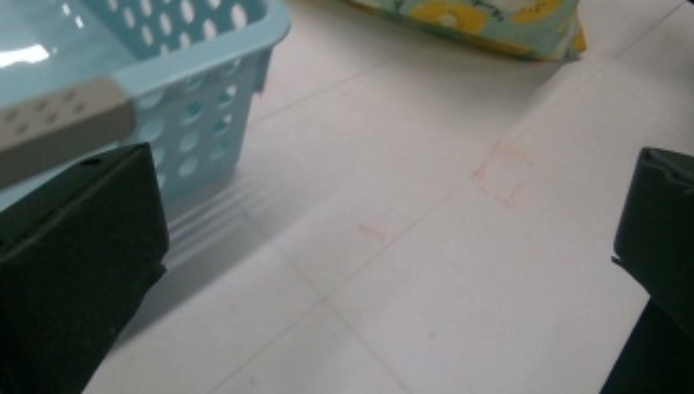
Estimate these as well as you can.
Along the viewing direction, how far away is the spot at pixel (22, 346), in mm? 57 millimetres
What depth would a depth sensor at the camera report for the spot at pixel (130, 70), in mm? 122 millimetres
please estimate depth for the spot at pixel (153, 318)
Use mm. 168 millimetres
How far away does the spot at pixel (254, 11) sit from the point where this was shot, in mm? 160 millimetres
